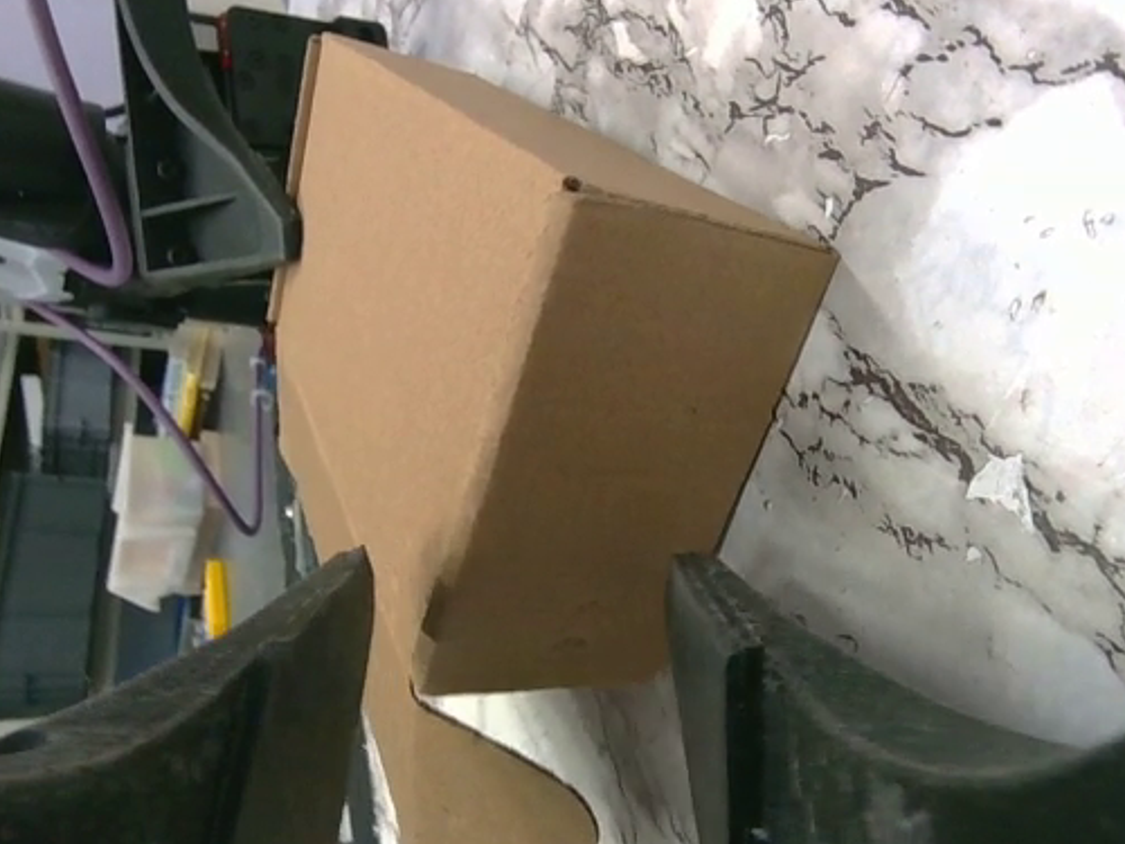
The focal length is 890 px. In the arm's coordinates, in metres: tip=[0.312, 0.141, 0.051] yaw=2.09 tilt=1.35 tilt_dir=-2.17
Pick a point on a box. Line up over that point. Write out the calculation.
Box: pixel (538, 336)
Going straight down, the gripper lands at: (519, 567)
Offset right in the picture: about 0.024 m
Offset up in the picture: about 0.032 m
Picture right, in the arm's axes = (cos(yaw), sin(yaw)) = (cos(2.09), sin(2.09)) = (-0.496, 0.868)
Picture up, in the arm's axes = (-sin(yaw), cos(yaw)) = (-0.868, -0.496)
Move = offset right * picture right + offset up * picture up = 0.024 * (-0.496, 0.868) + 0.032 * (-0.868, -0.496) = (-0.040, 0.005) m
Goal = tip + move = (0.312, 0.141) + (-0.040, 0.005) = (0.272, 0.146) m
Length of the move = sqrt((-0.040)^2 + 0.005^2) = 0.040 m
Lined up before the move (within 0.02 m)? 0.040 >= 0.02, so no
